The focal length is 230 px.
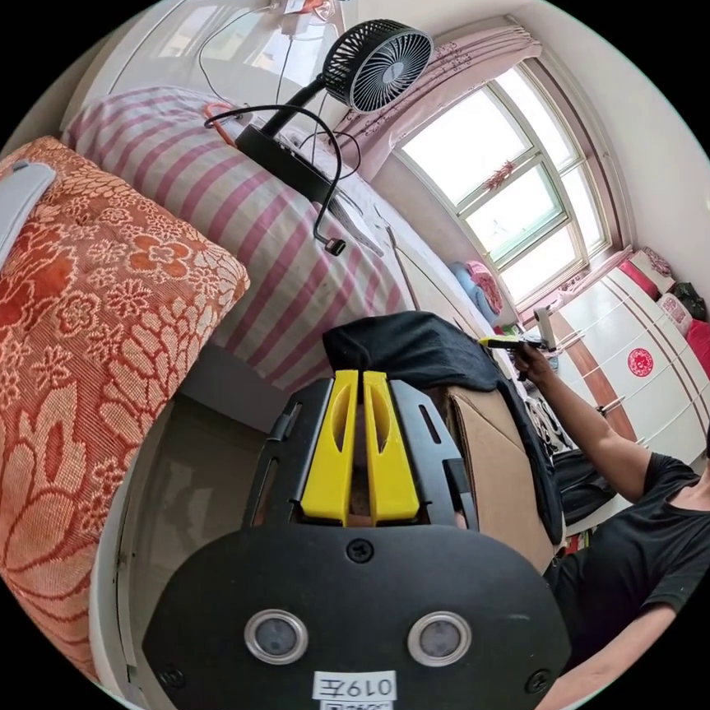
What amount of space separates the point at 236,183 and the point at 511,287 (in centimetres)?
406.2

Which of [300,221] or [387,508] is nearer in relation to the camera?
[387,508]

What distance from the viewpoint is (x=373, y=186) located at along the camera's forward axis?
2.156 metres

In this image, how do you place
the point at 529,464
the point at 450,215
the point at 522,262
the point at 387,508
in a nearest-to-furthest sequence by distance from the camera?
the point at 387,508, the point at 529,464, the point at 450,215, the point at 522,262

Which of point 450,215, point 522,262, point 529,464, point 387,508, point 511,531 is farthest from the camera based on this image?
point 522,262

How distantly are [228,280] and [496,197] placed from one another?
133.15 inches

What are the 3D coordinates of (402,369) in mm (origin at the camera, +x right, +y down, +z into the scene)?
(64, 19, 305)

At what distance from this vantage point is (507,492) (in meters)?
0.266

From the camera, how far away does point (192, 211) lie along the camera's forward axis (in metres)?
0.191

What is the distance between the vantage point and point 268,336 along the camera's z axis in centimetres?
30.9

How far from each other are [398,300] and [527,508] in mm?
468

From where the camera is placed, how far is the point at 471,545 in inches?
1.65

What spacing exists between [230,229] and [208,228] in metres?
0.026

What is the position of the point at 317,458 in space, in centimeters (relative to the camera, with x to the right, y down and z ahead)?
(-1.3, 3.5, 7.2)

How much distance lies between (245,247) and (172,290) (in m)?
0.138

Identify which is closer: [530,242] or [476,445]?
[476,445]

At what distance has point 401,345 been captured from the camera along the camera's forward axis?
1.038 feet

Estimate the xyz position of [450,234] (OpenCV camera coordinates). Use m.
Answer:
(1.194, -1.530, 2.576)

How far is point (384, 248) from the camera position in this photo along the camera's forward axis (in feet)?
1.848

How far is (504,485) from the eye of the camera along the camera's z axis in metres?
0.268

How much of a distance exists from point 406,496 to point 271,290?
0.865 ft

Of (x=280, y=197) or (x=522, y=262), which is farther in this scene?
(x=522, y=262)

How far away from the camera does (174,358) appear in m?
0.107
